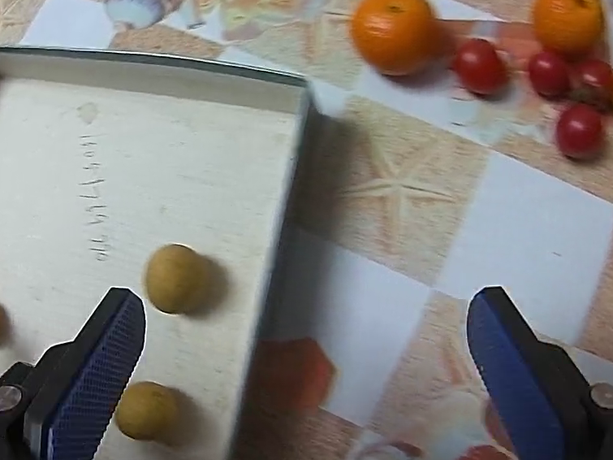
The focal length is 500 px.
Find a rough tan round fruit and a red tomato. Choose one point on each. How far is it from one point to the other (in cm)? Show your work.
Rough tan round fruit: at (174, 271), depth ≈ 18.2 cm
Red tomato: at (481, 70), depth ≈ 19.6 cm
Gap in the image plane ≈ 14.6 cm
Depth gap = 19.6 - 18.2 = 1.4 cm
Total distance = √(gap in the image plane² + depth gap²) = √(14.6² + 1.4²) = 14.7 cm
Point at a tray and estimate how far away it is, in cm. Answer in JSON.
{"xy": [57, 165], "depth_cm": 22.9}
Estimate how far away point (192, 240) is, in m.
0.208
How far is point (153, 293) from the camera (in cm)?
18.4
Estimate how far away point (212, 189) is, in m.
0.213
